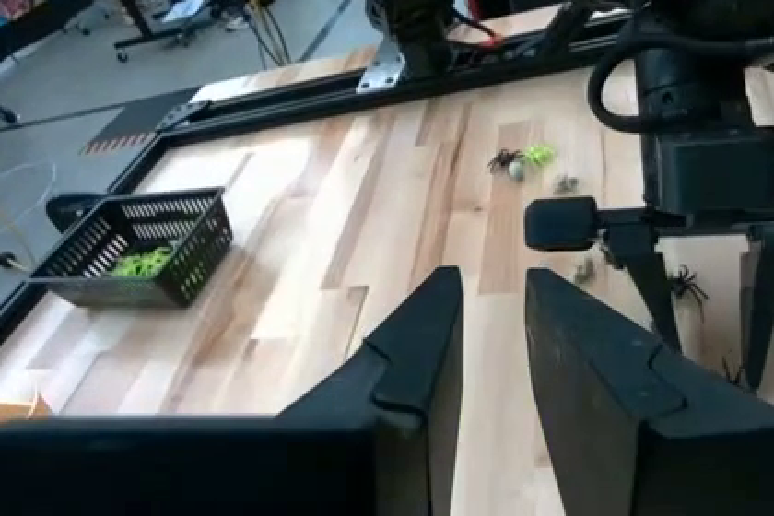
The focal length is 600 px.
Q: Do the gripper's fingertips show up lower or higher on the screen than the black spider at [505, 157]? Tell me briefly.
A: In the picture, the gripper's fingertips appear lower than the black spider at [505, 157].
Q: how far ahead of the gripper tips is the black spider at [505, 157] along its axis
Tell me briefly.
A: Close to 0.405 m.
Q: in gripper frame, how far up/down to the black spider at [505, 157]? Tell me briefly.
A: The gripper should go 0.096 m down.
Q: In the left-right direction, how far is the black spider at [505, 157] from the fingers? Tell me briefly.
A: About 0.046 m right, I think.
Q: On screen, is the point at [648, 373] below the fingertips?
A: Yes.
